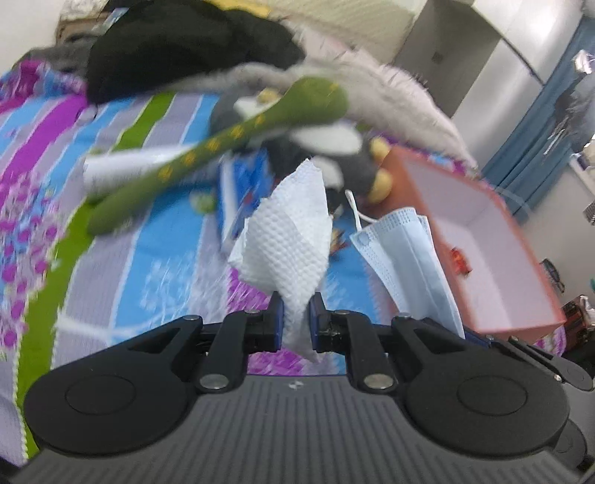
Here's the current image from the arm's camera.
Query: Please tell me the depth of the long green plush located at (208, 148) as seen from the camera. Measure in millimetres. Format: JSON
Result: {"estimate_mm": 339}
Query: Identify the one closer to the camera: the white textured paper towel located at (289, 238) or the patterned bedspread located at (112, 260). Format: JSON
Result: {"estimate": "white textured paper towel"}
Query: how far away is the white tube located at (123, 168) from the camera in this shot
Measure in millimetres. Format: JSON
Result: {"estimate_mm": 304}
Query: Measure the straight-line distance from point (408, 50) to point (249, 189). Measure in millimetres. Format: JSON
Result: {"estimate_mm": 2063}
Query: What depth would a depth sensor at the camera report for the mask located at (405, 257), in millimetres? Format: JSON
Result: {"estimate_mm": 182}
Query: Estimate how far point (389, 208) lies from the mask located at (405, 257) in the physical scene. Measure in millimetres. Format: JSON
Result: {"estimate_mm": 254}
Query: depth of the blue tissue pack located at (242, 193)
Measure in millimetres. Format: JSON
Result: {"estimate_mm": 348}
